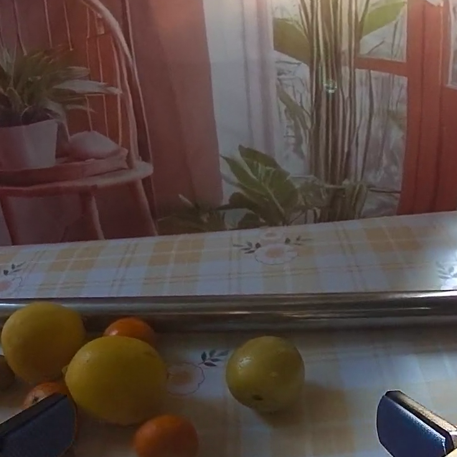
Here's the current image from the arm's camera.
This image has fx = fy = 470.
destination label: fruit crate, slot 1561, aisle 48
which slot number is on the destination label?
the label says slot 1561.

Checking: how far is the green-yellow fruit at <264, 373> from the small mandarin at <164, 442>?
6.9 cm.

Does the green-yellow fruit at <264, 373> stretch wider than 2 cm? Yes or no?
Yes.

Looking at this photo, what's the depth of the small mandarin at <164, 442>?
24.3 cm.

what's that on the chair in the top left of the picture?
a potted plant

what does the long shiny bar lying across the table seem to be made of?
shiny metal

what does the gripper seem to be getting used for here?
probably picking up fruit

